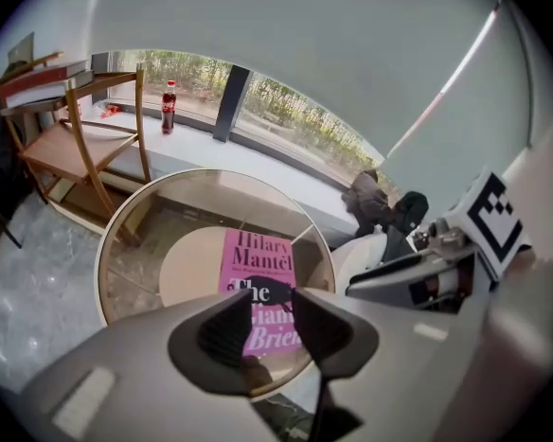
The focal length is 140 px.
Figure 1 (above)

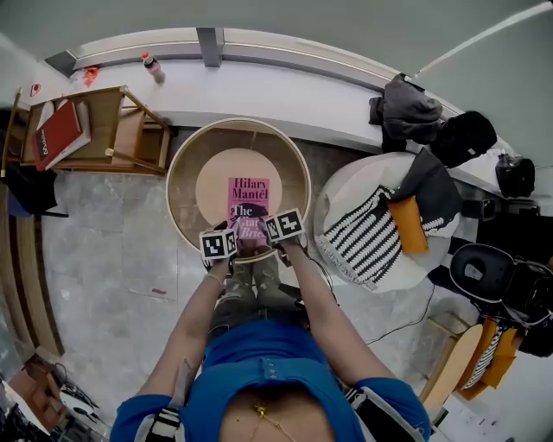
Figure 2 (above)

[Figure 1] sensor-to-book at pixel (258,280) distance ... 27 centimetres.
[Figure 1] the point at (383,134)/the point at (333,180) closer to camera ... The point at (383,134).
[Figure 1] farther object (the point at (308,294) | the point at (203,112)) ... The point at (203,112).
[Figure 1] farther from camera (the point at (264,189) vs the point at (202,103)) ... The point at (202,103).
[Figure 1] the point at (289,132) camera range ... 74 centimetres.
